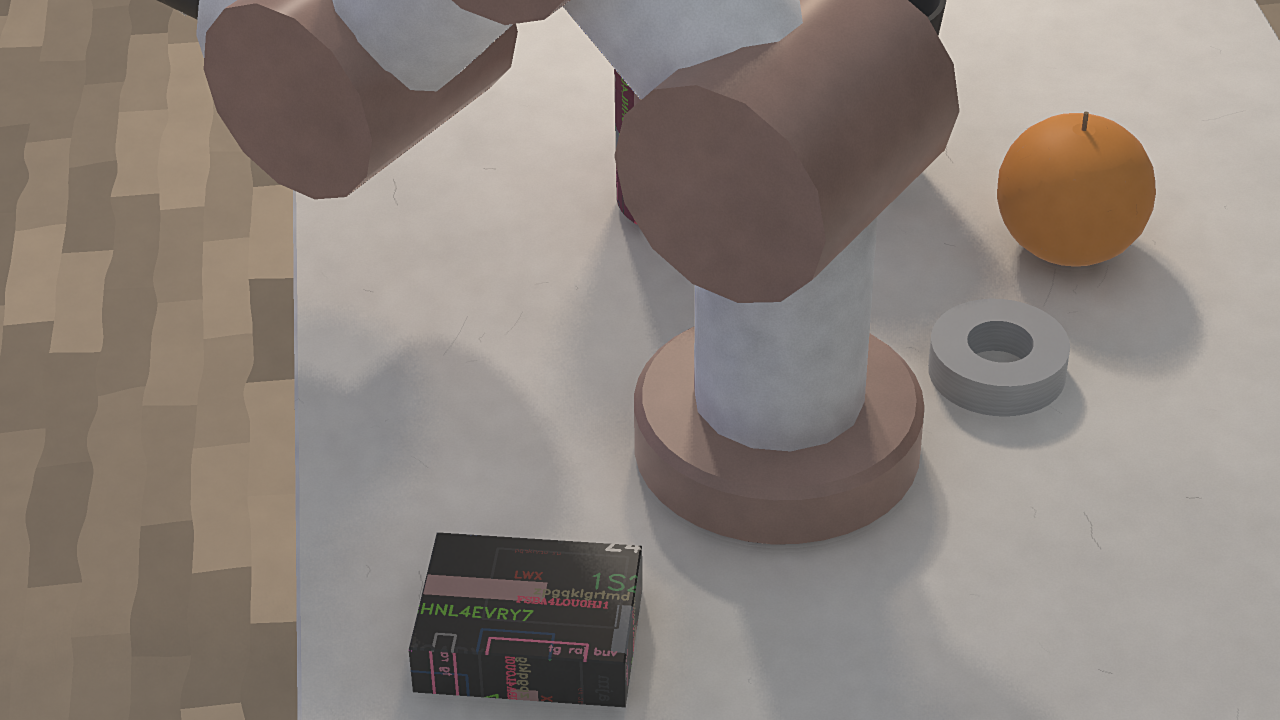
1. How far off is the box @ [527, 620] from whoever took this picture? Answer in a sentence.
From the viewpoint of this photo, the box @ [527, 620] is 99.2 cm away.
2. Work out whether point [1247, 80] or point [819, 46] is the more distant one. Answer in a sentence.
Of point [1247, 80] and point [819, 46], the camera is farther from point [1247, 80].
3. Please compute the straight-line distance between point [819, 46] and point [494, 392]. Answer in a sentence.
The segment joining point [819, 46] and point [494, 392] has a length of 27.7 cm.
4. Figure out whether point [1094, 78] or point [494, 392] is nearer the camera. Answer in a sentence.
Of point [494, 392] and point [1094, 78], nearest the camera position is point [494, 392].
